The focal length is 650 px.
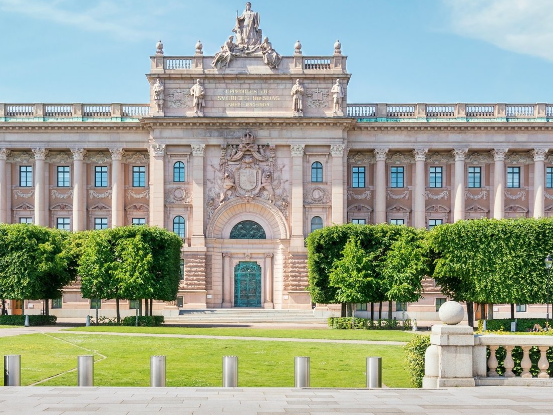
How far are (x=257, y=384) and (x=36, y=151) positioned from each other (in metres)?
55.3

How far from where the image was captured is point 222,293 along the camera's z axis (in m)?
67.3

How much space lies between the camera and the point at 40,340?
34.0 metres

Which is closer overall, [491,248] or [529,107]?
[491,248]

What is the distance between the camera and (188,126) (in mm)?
67271

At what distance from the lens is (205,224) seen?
67.1 meters

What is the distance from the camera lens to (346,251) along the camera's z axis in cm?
5227

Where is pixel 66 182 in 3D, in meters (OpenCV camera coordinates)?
(-23.51, -2.84, 71.86)

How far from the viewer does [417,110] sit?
7185 cm

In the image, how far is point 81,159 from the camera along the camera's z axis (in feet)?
230

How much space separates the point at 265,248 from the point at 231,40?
2218 centimetres

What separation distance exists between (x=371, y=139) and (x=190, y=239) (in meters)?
22.3

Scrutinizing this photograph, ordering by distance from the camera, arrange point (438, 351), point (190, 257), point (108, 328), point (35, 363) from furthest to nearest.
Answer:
point (190, 257)
point (108, 328)
point (35, 363)
point (438, 351)

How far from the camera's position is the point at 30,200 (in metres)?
70.9

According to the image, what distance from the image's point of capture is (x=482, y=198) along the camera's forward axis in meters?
72.5

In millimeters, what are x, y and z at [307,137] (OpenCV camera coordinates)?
(3182, -7260, 67948)

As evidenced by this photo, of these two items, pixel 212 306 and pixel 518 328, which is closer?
pixel 518 328

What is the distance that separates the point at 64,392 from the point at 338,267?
3733 centimetres

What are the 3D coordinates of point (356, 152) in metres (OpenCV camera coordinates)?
(8.81, -6.07, 71.97)

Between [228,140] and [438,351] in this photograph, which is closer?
[438,351]

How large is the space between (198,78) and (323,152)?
15.1 meters

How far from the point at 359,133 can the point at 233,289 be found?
21.7m

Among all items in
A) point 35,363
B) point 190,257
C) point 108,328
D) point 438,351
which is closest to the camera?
point 438,351
